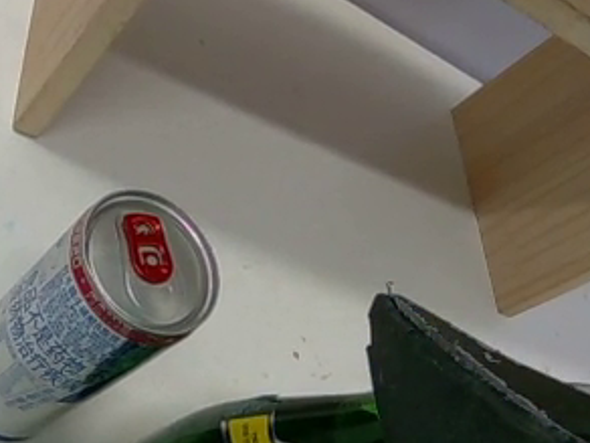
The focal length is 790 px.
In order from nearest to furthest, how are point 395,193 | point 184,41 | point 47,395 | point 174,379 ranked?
1. point 47,395
2. point 174,379
3. point 184,41
4. point 395,193

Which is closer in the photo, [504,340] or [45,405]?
[45,405]

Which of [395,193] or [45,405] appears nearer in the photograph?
[45,405]

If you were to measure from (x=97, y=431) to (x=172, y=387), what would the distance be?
4.9 centimetres

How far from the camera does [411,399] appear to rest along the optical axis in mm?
128

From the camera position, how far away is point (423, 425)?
12.2cm

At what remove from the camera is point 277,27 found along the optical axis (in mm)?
598

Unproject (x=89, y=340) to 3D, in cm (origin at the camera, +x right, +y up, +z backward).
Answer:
(-6.4, -3.7, -24.1)

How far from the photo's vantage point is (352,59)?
644 mm

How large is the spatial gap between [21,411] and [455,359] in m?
0.220

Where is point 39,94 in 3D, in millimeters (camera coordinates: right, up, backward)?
(-126, 63, -378)

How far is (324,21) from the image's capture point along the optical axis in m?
0.646

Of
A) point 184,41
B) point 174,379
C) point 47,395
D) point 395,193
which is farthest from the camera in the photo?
point 395,193

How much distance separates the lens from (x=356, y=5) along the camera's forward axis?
70.3cm

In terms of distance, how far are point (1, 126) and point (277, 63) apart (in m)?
0.238

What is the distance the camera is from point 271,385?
0.433 m

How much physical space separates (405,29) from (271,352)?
39.3 cm

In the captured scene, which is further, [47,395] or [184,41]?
[184,41]

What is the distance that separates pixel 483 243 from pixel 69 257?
17.68 inches

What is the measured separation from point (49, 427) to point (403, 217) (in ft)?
1.063

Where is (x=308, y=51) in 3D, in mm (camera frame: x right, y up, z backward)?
(9, 129, -610)

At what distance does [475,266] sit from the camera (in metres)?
0.618

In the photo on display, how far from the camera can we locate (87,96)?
44.2 centimetres
